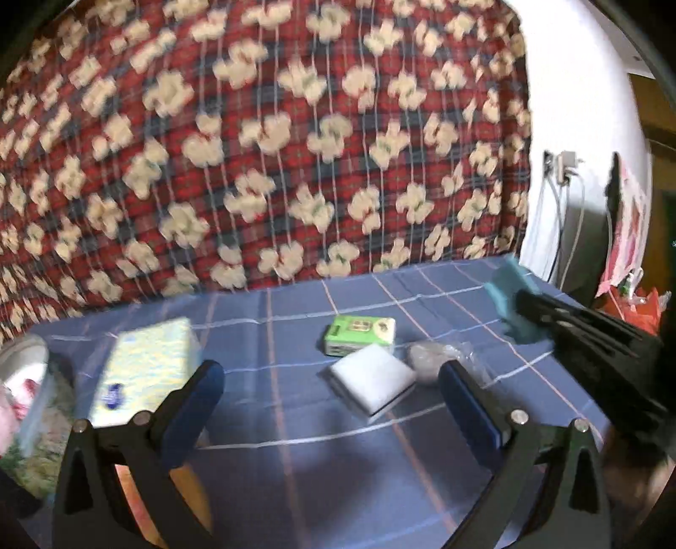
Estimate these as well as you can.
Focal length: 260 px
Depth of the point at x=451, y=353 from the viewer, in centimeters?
23.7 centimeters
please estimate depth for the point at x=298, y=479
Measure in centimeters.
14.6 centimeters
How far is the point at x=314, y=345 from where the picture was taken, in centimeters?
28.7 centimeters
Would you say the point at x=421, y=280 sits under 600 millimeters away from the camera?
yes
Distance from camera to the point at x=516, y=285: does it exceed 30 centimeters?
no
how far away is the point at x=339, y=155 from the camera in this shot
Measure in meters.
0.362 meters
